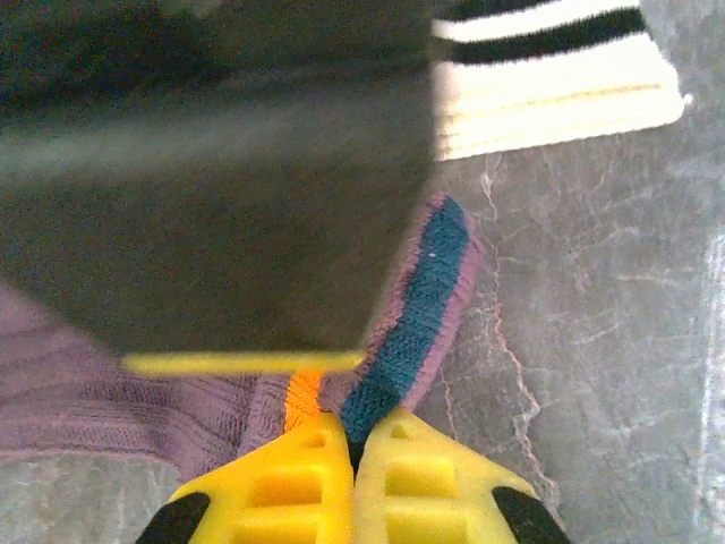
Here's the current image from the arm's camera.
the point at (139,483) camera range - 5.0 inches
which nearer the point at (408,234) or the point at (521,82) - the point at (408,234)
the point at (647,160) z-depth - 4.6 inches
